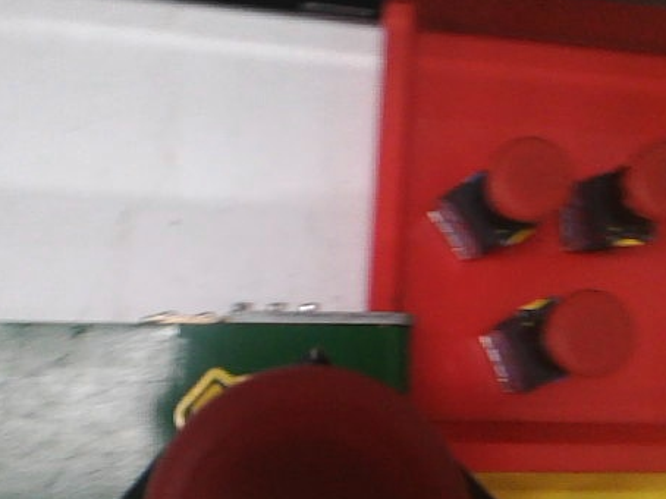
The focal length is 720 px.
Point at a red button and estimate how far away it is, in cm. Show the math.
Position in the image: (588, 328)
Endpoints: (558, 365), (620, 302)
Apparent size = √((620 - 558)² + (365 - 302)²) = 88 px
Real size ≈ 3.8 cm
Distance from the camera = focal length · real size / apparent size = 720 · 3.8 / 88 = 31.1 cm
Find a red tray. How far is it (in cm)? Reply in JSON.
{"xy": [487, 66], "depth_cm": 40.2}
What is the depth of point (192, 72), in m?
0.380
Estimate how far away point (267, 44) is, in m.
0.388
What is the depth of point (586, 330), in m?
0.301
